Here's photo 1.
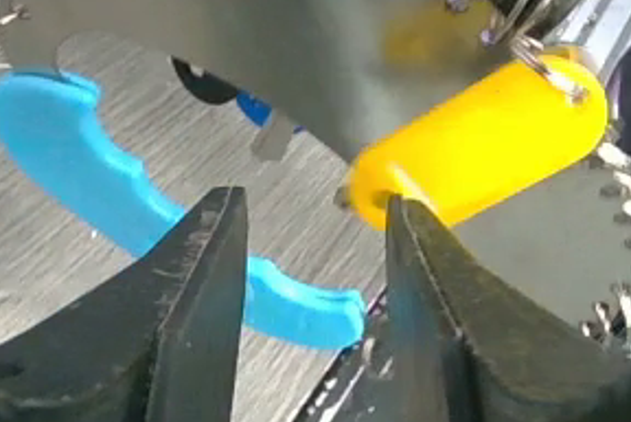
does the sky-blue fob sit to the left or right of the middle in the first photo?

left

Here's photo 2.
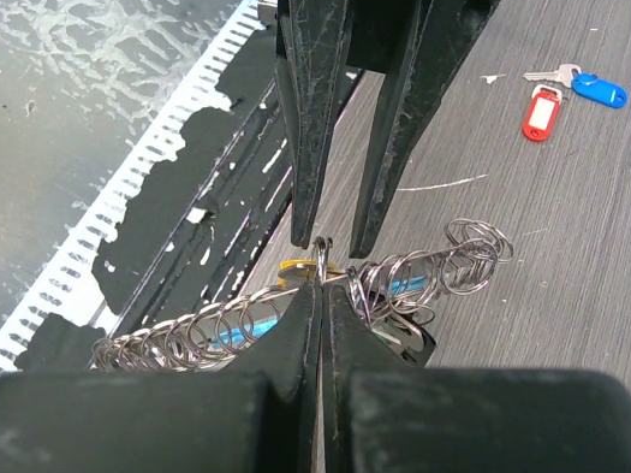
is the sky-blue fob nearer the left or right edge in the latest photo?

right

